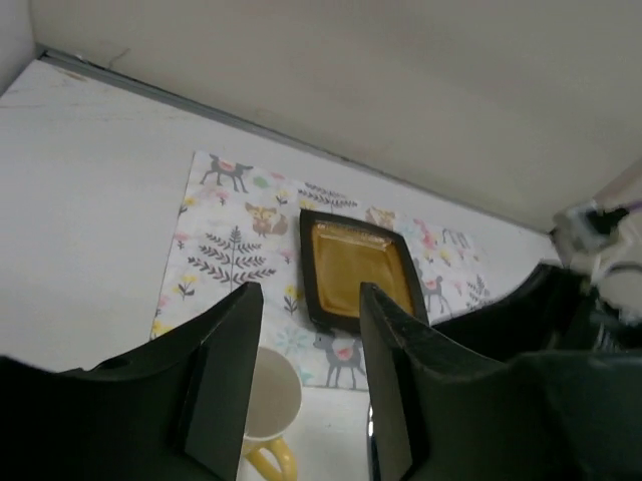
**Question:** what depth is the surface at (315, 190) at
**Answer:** 67.4 cm

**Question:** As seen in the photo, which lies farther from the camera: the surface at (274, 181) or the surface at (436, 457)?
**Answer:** the surface at (274, 181)

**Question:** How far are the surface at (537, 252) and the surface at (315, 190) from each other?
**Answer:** 56.2 cm

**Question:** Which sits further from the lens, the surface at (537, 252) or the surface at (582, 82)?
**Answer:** the surface at (537, 252)

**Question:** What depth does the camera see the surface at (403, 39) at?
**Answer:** 62.9 cm

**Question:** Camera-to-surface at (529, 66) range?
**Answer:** 67.7 cm

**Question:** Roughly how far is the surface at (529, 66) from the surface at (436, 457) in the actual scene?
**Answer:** 78.3 cm

